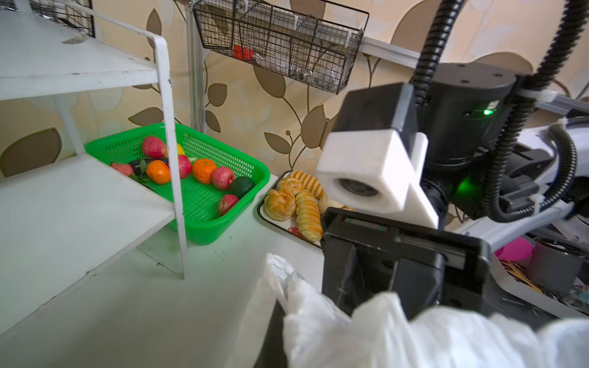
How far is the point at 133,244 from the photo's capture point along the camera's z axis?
24.4 cm

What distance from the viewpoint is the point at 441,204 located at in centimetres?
15.9

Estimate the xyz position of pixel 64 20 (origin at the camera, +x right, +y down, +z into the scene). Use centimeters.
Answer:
(-31.0, -20.7, 27.8)

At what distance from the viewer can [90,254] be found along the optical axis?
0.715 feet

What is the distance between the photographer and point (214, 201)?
539 mm

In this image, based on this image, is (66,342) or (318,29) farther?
(318,29)

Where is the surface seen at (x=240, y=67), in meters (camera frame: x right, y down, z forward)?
(-0.174, -0.349, 0.660)

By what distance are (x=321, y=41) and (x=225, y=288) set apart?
56.6 centimetres

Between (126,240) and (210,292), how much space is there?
0.614 feet

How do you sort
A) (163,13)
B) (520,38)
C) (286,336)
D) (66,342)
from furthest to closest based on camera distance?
(163,13)
(520,38)
(66,342)
(286,336)

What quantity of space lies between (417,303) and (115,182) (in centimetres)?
38.4

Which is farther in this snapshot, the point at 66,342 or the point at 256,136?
the point at 256,136

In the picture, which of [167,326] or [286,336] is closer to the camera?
[286,336]

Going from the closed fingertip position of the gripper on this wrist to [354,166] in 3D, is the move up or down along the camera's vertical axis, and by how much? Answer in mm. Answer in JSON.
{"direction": "up", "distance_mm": 57}

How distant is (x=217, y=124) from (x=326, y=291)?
0.789 meters

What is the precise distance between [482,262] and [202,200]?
54.2 centimetres

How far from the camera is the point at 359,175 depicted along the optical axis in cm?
7.6

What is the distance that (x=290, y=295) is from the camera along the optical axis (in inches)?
3.12

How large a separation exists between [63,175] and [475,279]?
460mm

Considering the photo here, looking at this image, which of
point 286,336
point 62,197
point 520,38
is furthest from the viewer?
point 520,38

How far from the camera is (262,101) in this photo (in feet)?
2.238

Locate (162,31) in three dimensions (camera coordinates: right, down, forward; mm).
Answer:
(-364, -392, 564)

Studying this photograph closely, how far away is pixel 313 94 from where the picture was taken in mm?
614

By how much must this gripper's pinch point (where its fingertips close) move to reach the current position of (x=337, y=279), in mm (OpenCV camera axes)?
(27, 3, 30)

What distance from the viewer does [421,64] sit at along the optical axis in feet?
0.321

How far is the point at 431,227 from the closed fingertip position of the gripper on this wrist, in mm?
92

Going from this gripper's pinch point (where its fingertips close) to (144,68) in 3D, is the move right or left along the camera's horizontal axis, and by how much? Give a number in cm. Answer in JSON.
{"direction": "left", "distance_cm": 13.5}
